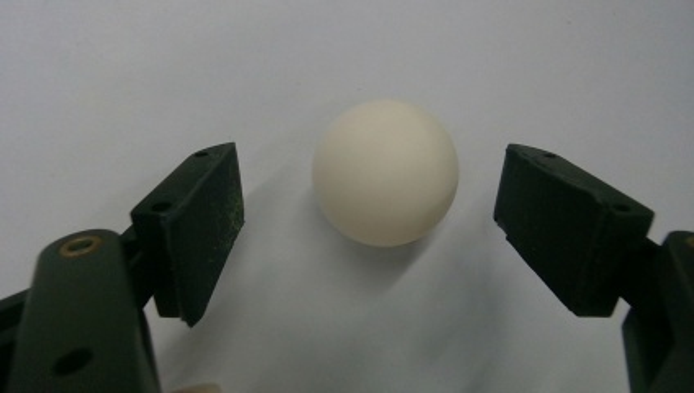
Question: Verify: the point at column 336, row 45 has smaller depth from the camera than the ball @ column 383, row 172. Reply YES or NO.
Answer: NO

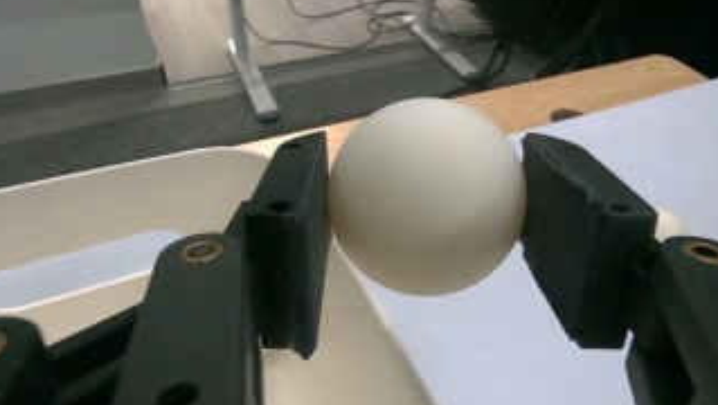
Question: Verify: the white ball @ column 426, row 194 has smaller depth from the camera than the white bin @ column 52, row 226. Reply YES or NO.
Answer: YES

